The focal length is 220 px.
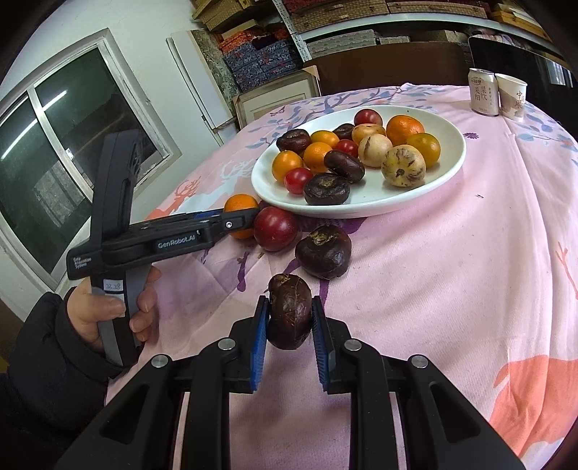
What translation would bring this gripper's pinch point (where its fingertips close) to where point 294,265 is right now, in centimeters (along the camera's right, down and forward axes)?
(0.2, -2.1, 5.6)

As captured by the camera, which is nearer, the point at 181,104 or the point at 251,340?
the point at 251,340

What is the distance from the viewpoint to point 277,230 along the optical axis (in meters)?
0.183

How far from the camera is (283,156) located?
238 mm

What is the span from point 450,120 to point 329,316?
37.2 cm

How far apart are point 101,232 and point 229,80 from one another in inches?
67.52

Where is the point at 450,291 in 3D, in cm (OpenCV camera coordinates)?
(10.4, 2.9, 11.5)

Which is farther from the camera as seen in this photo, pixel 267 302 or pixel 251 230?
pixel 251 230

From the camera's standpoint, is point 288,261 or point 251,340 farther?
point 288,261

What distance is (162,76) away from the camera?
0.908 metres

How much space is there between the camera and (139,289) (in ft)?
0.509

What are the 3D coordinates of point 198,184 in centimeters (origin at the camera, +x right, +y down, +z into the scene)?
(-18.2, -12.3, 40.3)

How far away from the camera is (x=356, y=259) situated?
0.538 ft

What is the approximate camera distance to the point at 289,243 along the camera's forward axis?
203 millimetres

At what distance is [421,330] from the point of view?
0.357 feet

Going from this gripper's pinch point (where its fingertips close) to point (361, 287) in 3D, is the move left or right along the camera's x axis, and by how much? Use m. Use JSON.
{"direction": "right", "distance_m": 0.048}

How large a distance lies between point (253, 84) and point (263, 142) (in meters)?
1.285

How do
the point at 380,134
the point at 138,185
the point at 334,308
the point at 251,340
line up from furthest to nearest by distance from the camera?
the point at 138,185 > the point at 380,134 > the point at 334,308 > the point at 251,340

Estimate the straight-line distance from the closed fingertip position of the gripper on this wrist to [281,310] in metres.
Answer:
0.025

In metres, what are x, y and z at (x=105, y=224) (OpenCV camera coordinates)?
(-0.127, -0.015, 0.113)

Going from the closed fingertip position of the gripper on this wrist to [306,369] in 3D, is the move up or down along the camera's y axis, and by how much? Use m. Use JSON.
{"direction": "down", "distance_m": 0.039}

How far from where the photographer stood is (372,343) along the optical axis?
117 millimetres

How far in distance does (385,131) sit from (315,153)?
9.4cm

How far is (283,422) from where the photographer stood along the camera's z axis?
0.100 metres

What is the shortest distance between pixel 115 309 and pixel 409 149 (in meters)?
0.279

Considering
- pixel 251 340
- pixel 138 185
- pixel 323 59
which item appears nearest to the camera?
pixel 251 340

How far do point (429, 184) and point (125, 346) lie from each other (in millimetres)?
291
